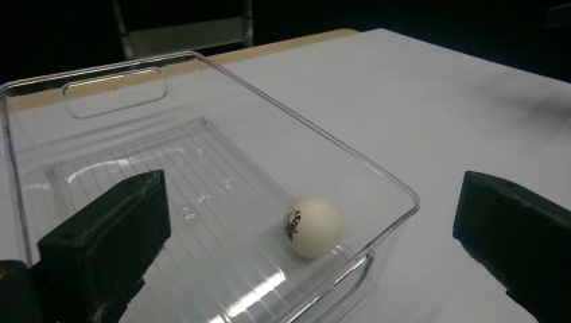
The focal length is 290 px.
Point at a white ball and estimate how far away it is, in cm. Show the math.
Location: (311, 218)
Endpoints: (283, 226), (342, 226)
Size in the image = 342 − 283 = 59 px
Actual size ≈ 3.8 cm
Distance = focal length × actual size / size in the image = 290 × 3.8 / 59 = 18.7 cm
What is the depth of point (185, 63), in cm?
29.2
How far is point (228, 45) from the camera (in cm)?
196.1
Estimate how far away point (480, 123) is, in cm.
38.1
